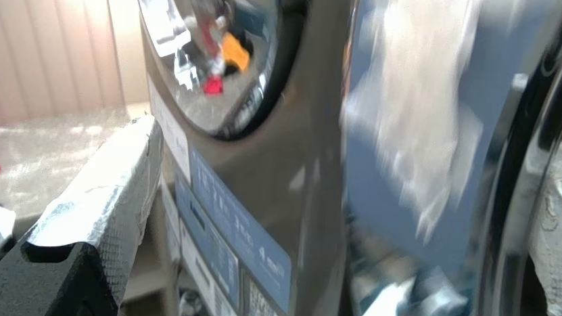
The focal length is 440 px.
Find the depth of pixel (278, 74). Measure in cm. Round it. 44
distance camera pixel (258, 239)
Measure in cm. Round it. 58
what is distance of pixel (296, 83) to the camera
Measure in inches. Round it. 17
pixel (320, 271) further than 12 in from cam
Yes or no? yes
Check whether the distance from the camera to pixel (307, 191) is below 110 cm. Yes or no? yes
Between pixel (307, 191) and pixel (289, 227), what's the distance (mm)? 66
